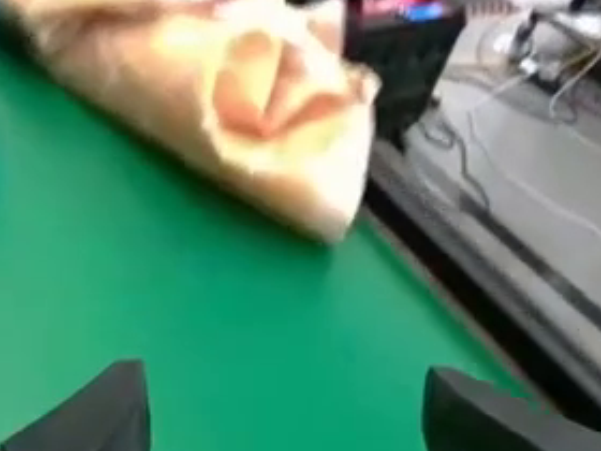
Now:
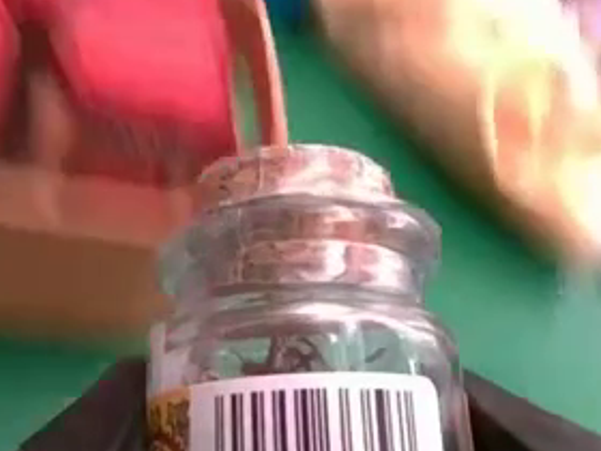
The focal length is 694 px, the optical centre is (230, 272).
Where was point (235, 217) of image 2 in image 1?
moved
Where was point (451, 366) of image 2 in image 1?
moved
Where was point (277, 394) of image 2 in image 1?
out of view
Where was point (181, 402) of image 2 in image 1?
moved
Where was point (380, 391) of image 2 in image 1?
moved
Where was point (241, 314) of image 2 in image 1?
out of view
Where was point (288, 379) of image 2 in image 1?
out of view
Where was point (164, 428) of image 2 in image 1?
moved
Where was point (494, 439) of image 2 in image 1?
on the gripper
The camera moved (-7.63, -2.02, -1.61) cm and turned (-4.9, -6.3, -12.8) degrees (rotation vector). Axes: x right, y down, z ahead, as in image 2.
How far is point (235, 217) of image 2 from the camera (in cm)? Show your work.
Same point in image 1: it moved, so can't triangulate
Depth ~ 8.6 cm
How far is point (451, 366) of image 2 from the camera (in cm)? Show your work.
Same point in image 1: it moved, so can't triangulate
Depth ~ 8.5 cm
